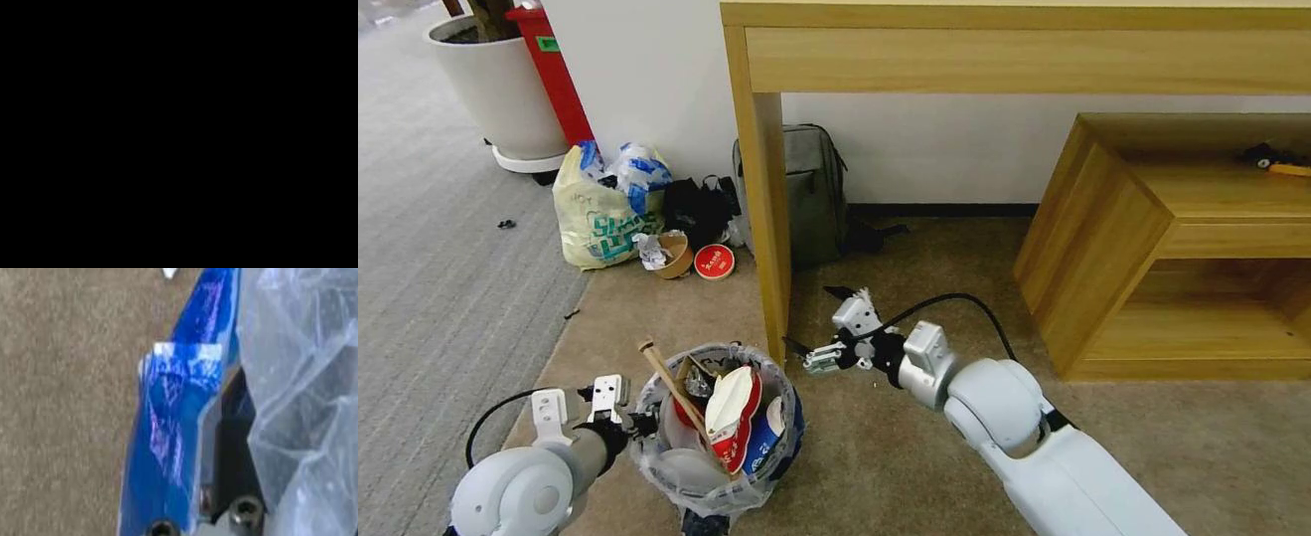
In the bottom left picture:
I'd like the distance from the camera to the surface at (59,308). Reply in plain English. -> Close to 0.411 m.
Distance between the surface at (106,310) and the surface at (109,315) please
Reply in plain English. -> It comes to 0.005 m.
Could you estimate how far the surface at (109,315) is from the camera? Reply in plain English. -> I'd estimate 0.413 m.
